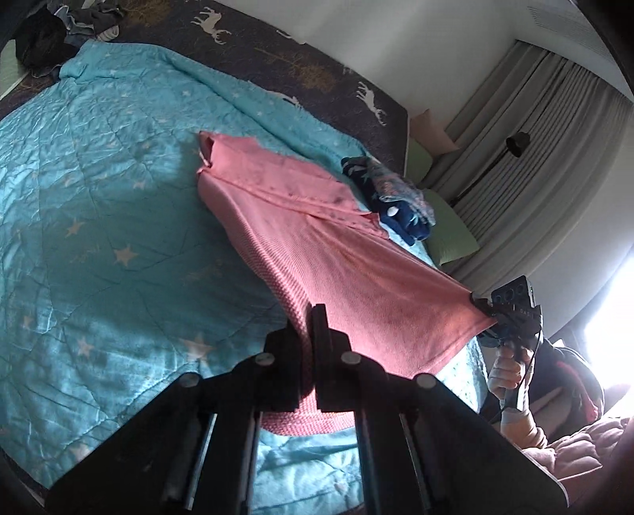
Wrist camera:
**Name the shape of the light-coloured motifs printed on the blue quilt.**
Five-pointed stars

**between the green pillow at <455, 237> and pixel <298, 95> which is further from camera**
green pillow at <455, 237>

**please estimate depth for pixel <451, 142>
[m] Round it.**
1.28

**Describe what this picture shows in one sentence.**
A black gripper is over a bed with a blue quilt, where a pink piece of fabric is being handled while a person at the right holds another device at its edge.

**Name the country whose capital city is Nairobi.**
Nairobi is the capital of Kenya.

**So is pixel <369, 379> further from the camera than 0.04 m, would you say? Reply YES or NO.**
YES

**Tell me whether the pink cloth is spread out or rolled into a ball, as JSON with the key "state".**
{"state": "spread out"}

